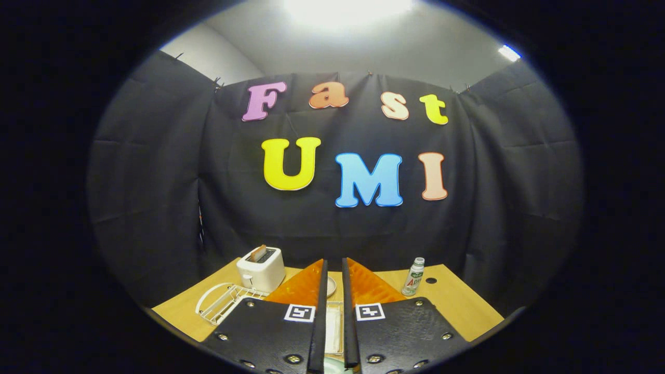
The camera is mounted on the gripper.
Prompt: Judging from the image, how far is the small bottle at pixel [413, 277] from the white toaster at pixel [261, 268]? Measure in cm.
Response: 52.6

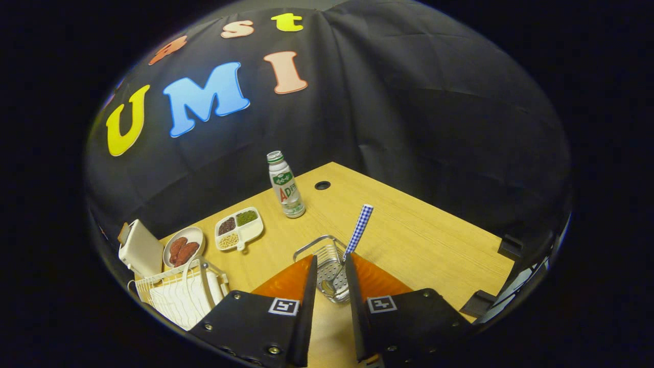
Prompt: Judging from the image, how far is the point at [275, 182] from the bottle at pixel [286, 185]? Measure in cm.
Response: 2.8

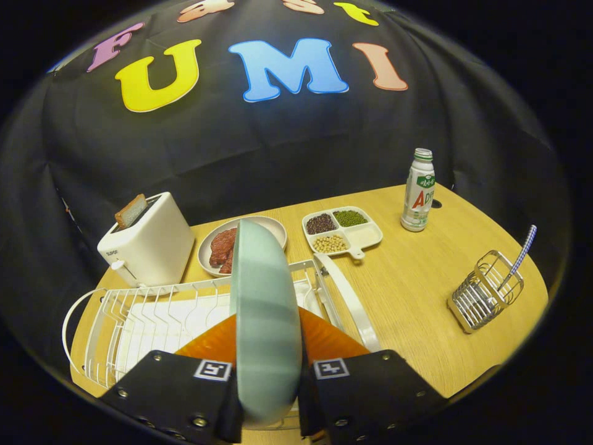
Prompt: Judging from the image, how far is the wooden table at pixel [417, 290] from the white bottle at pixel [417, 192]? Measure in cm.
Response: 21.9

